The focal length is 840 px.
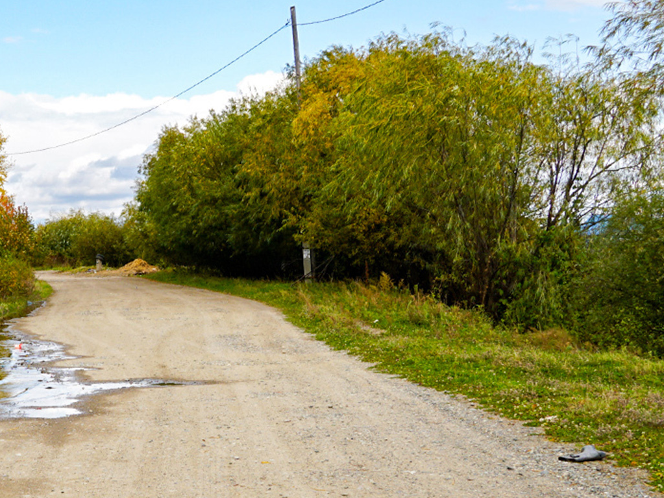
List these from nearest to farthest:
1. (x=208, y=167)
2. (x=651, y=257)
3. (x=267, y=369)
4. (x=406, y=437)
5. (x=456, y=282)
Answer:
(x=406, y=437) < (x=267, y=369) < (x=651, y=257) < (x=456, y=282) < (x=208, y=167)

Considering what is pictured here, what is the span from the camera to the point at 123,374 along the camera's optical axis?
1279cm

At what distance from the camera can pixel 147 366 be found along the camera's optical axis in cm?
1363

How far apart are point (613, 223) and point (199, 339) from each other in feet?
30.2

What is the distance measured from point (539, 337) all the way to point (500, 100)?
584 cm

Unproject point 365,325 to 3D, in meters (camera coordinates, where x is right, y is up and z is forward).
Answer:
(0.75, -1.70, 18.49)

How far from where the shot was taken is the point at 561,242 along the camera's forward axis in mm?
19906

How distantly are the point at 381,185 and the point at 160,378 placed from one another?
976cm

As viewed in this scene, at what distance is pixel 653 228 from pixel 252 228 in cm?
1882

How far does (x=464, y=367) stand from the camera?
40.9 ft

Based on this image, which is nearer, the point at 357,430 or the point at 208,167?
the point at 357,430

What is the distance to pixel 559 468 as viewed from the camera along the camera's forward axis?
6895 millimetres

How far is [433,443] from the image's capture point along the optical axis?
25.9 feet

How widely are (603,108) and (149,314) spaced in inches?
505

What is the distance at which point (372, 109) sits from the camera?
20909 millimetres

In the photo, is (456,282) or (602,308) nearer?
(602,308)

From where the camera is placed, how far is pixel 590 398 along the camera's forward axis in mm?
9391

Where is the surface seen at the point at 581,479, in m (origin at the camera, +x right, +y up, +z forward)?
(1.98, -1.83, 6.52)

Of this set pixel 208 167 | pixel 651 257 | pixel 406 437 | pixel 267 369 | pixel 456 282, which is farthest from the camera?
pixel 208 167

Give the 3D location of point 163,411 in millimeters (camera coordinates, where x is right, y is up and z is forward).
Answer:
(-1949, -1893, 9677)

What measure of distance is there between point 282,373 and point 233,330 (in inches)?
253

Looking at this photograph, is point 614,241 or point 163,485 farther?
point 614,241

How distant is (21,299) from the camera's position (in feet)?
94.9
